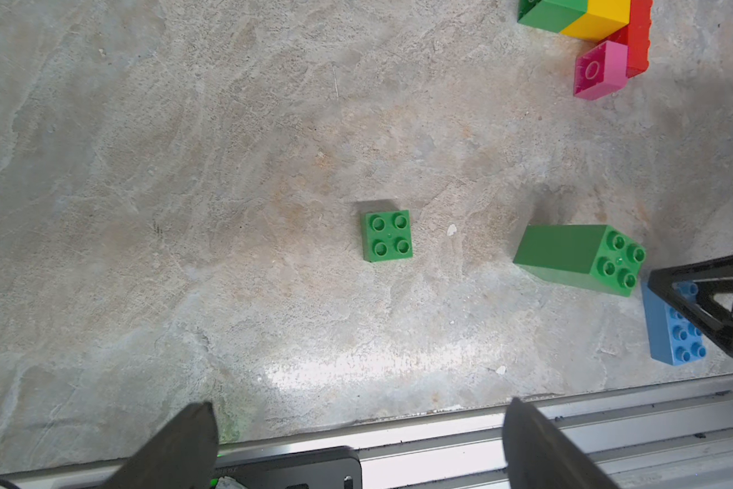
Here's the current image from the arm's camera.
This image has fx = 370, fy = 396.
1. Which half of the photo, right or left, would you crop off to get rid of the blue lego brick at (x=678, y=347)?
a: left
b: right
b
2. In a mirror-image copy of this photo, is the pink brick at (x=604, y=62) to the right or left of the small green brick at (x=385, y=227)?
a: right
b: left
b
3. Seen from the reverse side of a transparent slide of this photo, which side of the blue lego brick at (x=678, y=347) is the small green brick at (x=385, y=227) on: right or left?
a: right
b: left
a
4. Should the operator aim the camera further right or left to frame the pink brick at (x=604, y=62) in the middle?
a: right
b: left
a
